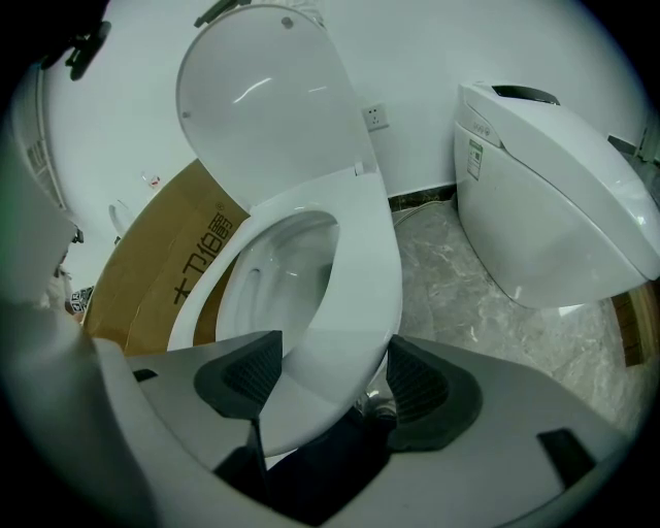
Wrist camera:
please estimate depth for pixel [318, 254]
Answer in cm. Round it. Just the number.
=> 44
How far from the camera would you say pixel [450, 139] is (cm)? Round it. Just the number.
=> 42
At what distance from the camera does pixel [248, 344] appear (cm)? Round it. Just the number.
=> 6
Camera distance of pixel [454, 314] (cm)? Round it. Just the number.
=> 43
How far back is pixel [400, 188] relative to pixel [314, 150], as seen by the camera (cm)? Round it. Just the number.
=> 38
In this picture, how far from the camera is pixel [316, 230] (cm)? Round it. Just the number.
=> 39
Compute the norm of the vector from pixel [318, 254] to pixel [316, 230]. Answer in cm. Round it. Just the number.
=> 7
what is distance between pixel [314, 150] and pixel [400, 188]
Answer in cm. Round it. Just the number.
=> 53
